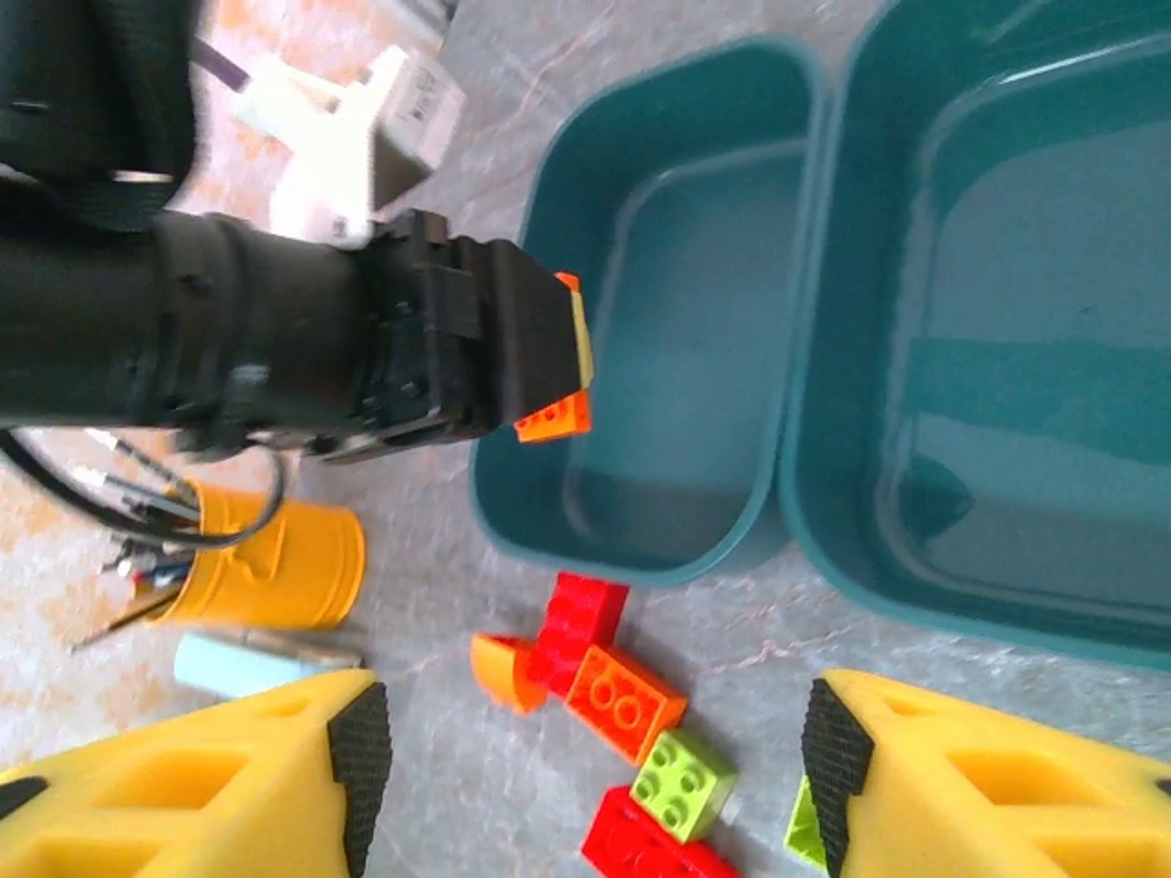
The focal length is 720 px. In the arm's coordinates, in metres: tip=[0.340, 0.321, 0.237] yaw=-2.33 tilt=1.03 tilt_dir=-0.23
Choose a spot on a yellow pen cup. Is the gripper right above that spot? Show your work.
Yellow pen cup: pixel (275, 567)
Spot straight below the gripper: (989, 708)
Gap right in the image ≈ -0.378 m
Gap up in the image ≈ 0.084 m
Image right, in the arm's axes = (cos(yaw), sin(yaw)) = (cos(-2.33), sin(-2.33)) = (-0.688, -0.725)
Image up, in the arm's axes = (-sin(yaw), cos(yaw)) = (0.725, -0.688)
Move = gap right * image right + gap up * image up = -0.378 * (-0.688, -0.725) + 0.084 * (0.725, -0.688) = (0.321, 0.216) m
New position = tip + move = (0.340, 0.321) + (0.321, 0.216) = (0.661, 0.537) m
Distance to move = sqrt(0.321^2 + 0.216^2) = 0.387 m
Lined up (within 0.02 m)? 0.387 >= 0.02, so no
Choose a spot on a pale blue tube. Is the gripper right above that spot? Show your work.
Pale blue tube: pixel (247, 663)
Spot straight below the gripper: (989, 708)
Gap right in the image ≈ -0.419 m
Gap up in the image ≈ 0.029 m
Image right, in the arm's axes = (cos(yaw), sin(yaw)) = (cos(-2.33), sin(-2.33)) = (-0.688, -0.725)
Image up, in the arm's axes = (-sin(yaw), cos(yaw)) = (0.725, -0.688)
Move = gap right * image right + gap up * image up = -0.419 * (-0.688, -0.725) + 0.029 * (0.725, -0.688) = (0.309, 0.284) m
New position = tip + move = (0.340, 0.321) + (0.309, 0.284) = (0.649, 0.605) m
Distance to move = sqrt(0.309^2 + 0.284^2) = 0.420 m
Lined up (within 0.02 m)? 0.420 >= 0.02, so no
